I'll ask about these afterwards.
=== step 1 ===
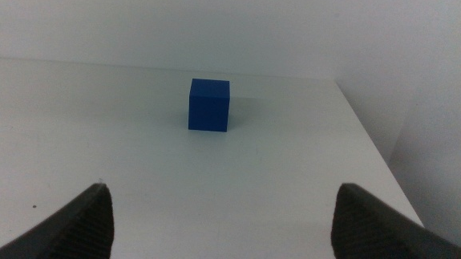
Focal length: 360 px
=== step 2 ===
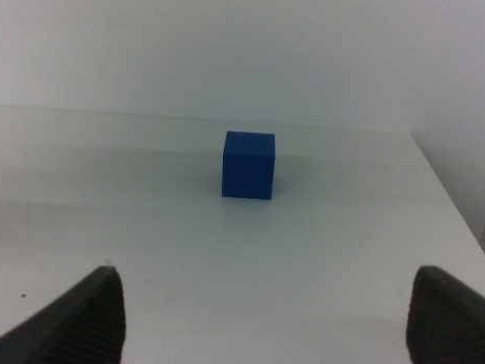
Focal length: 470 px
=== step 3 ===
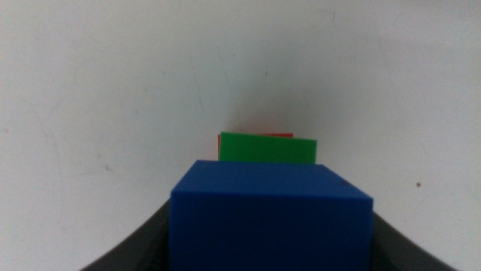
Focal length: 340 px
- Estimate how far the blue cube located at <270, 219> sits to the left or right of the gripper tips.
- Right: 0.003 metres
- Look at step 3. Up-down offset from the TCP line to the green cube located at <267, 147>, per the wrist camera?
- Up: 0.005 metres
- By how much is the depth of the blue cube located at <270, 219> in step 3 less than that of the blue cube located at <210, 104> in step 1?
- 0.362 metres
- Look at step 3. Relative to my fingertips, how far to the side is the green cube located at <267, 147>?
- Right: 0.008 metres
